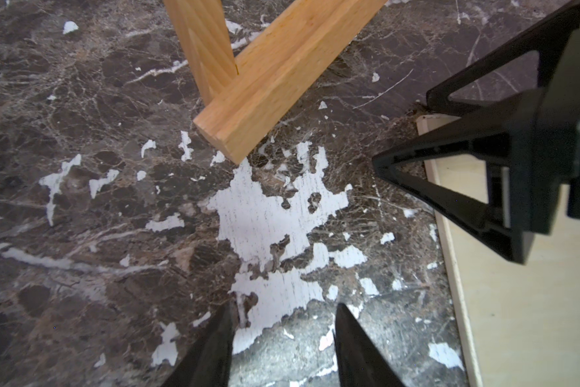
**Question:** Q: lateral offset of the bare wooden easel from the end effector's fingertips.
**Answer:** It comes to 1.6 cm left.

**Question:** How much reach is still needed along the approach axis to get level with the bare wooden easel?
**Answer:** It's 5.8 cm.

